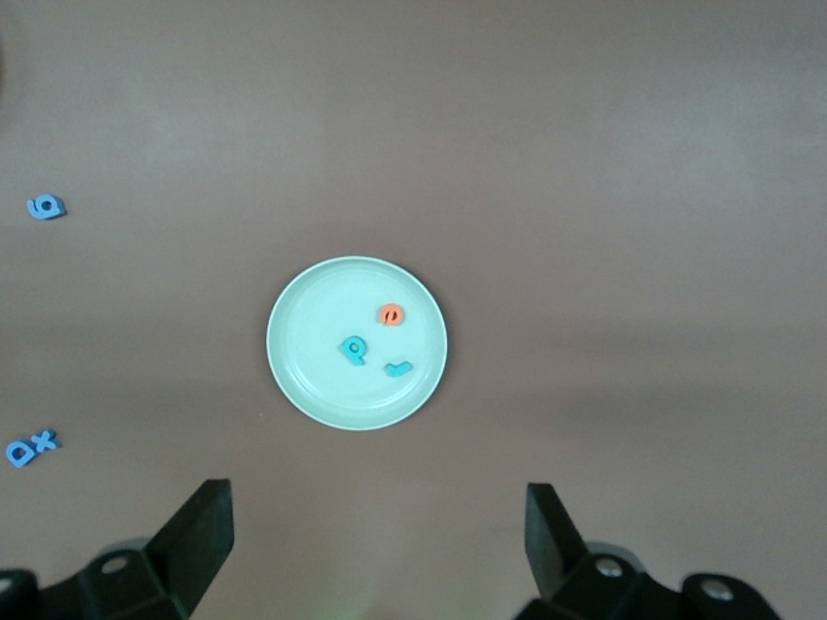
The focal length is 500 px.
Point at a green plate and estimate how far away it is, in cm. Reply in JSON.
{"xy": [312, 375], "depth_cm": 57.7}
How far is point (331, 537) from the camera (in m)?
0.625
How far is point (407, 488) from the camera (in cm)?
60.9
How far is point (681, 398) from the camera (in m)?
0.581
